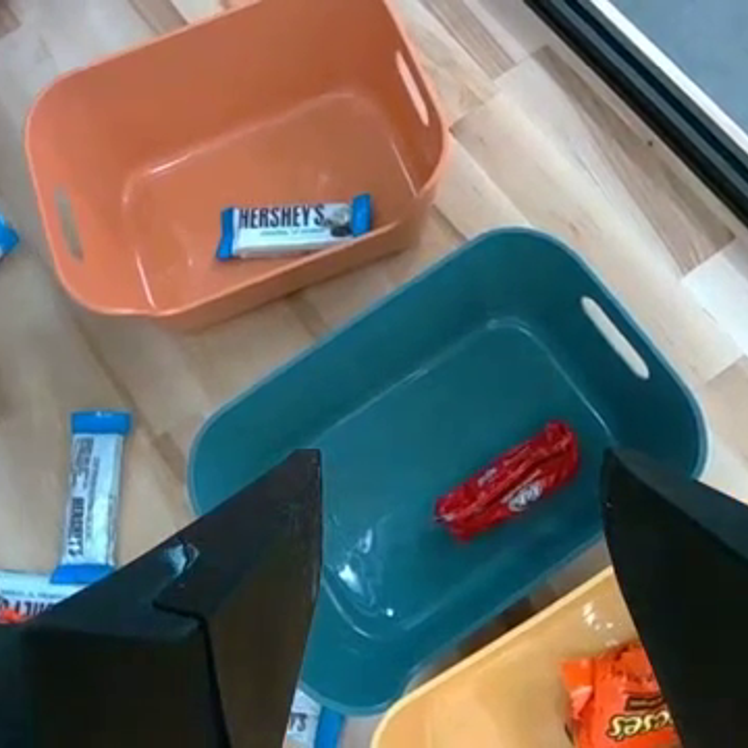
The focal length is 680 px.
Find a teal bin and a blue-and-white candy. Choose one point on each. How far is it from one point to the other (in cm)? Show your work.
Teal bin: at (377, 478), depth ≈ 36.3 cm
Blue-and-white candy: at (291, 221), depth ≈ 39.6 cm
Offset across the image ≈ 15.5 cm
Depth offset = 39.6 − 36.3 = 3.3 cm
Total distance = √(offset across the image² + depth offset²) = √(15.5² + 3.3²) = 15.8 cm
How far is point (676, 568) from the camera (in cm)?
8.4
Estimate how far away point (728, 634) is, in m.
0.074
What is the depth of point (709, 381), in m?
0.367
